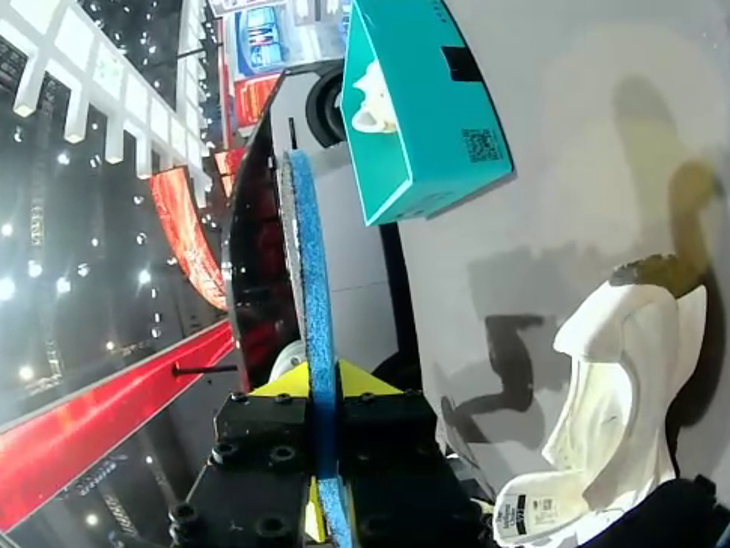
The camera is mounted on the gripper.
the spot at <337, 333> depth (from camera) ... 265 cm
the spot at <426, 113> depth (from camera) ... 33 cm
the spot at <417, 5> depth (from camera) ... 33 cm
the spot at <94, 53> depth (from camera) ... 324 cm
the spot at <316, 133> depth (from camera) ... 255 cm
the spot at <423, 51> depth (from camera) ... 33 cm
